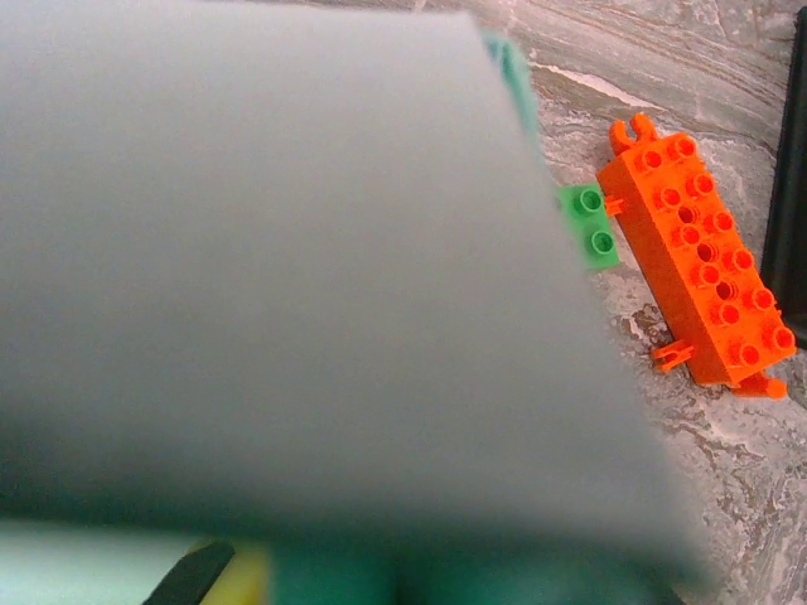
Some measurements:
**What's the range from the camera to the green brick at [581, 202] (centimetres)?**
17.6 centimetres

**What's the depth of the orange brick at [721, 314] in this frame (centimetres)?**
17.8 centimetres

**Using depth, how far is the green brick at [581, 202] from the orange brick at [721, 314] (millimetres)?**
66 millimetres

